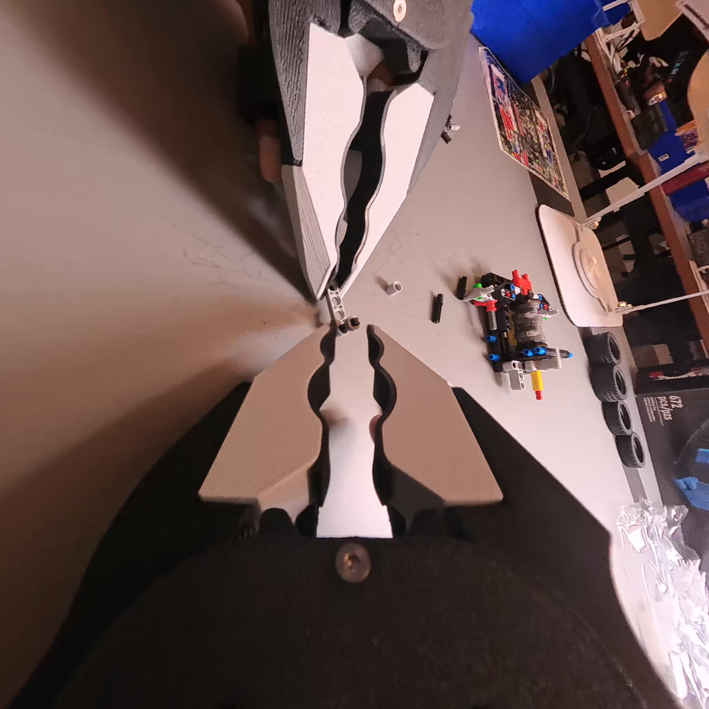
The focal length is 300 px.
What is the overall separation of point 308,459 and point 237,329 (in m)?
0.089

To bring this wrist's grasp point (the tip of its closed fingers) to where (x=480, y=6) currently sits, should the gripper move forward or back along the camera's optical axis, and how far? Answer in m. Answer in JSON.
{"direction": "forward", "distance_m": 0.213}

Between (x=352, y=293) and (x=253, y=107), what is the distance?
0.319 ft

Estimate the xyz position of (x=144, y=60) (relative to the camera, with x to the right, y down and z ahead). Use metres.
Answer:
(-0.101, -0.141, 0.143)

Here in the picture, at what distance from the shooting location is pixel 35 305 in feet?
0.337

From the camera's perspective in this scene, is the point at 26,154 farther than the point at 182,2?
No

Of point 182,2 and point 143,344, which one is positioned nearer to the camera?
point 143,344

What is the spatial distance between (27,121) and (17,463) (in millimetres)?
125

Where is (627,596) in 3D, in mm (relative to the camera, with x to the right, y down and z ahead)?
(267, 237, 291)

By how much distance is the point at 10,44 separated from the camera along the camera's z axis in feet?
0.376

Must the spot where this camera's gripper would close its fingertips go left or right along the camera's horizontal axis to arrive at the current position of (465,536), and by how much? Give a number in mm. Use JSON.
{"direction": "right", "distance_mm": 22}

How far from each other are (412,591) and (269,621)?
22 millimetres

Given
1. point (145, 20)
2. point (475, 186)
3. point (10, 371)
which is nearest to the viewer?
point (10, 371)

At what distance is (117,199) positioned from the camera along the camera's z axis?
0.123 m

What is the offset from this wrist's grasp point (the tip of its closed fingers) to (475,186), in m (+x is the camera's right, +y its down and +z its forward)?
(0.124, -0.158, 0.153)

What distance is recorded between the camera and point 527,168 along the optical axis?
40.3 centimetres

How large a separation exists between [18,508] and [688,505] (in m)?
0.632

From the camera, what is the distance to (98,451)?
0.339 ft

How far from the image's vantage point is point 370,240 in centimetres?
15.2

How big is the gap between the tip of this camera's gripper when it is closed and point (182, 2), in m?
0.200

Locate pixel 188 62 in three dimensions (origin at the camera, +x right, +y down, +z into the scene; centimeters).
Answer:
(-8.7, -15.2, 15.5)

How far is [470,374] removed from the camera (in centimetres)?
23.2

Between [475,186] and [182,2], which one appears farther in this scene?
[475,186]

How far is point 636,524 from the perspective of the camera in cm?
32.2

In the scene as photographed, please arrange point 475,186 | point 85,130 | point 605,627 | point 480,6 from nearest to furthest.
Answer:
1. point 605,627
2. point 85,130
3. point 475,186
4. point 480,6

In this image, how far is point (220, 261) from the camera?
0.466 ft

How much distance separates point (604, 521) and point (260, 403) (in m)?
0.384
